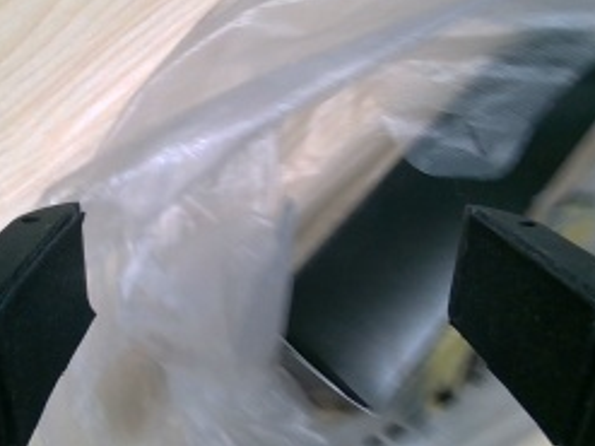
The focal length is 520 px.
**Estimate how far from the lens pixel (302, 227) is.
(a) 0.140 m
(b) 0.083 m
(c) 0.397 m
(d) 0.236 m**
(d) 0.236 m

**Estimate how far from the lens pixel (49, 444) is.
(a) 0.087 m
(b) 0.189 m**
(b) 0.189 m

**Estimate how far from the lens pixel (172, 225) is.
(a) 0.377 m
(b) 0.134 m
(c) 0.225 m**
(c) 0.225 m

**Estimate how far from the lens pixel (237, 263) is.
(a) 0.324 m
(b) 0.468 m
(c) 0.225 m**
(c) 0.225 m

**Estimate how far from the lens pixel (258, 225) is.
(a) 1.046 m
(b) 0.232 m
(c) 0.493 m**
(b) 0.232 m

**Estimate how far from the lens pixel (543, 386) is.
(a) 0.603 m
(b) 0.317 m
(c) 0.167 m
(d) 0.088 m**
(d) 0.088 m

